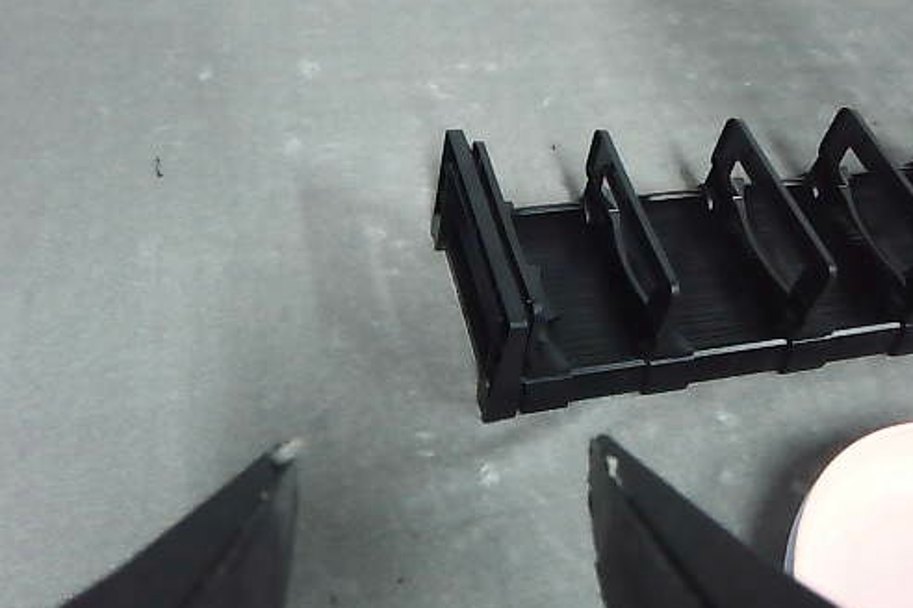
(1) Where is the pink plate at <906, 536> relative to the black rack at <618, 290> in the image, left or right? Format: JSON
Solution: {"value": "right"}
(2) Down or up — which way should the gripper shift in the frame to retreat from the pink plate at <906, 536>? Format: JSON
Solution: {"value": "up"}
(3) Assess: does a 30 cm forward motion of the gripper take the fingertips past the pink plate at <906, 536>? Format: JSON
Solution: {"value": true}
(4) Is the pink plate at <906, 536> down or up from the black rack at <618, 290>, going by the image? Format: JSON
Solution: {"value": "down"}
